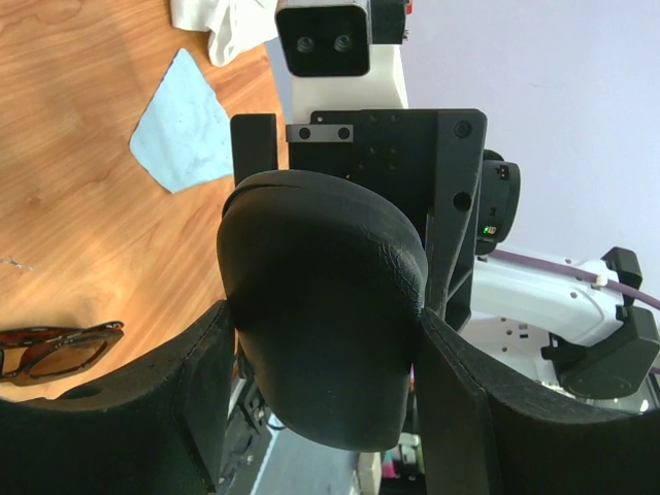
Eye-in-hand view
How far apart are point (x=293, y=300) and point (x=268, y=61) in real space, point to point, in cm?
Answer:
roughly 57.2 centimetres
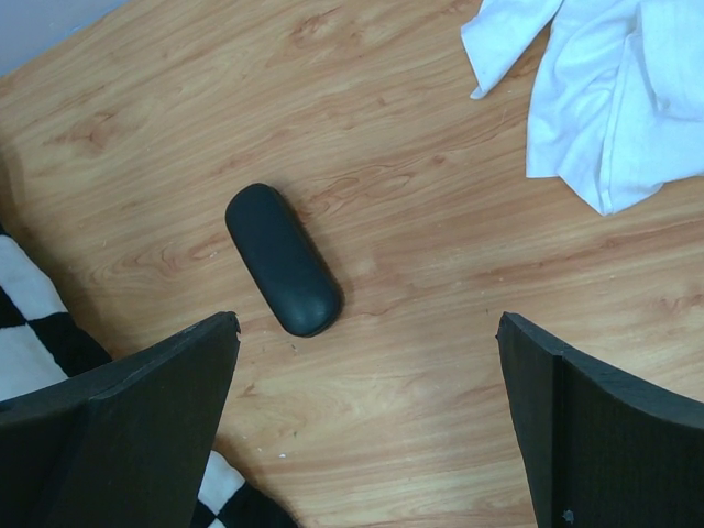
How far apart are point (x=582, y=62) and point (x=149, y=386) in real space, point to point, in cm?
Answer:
roughly 36.8 centimetres
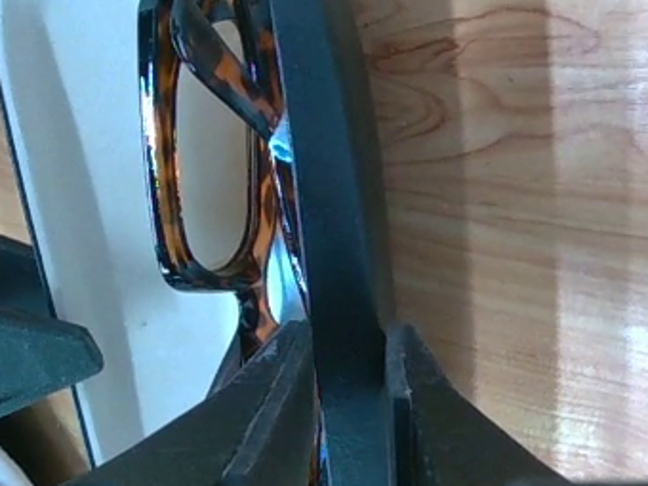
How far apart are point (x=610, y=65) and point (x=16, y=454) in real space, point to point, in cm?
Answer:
roughly 37.5 centimetres
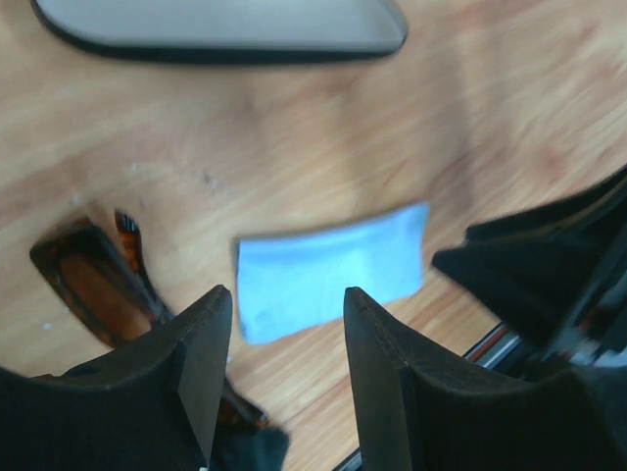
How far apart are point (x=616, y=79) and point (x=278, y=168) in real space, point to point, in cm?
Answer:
roughly 36.1 centimetres
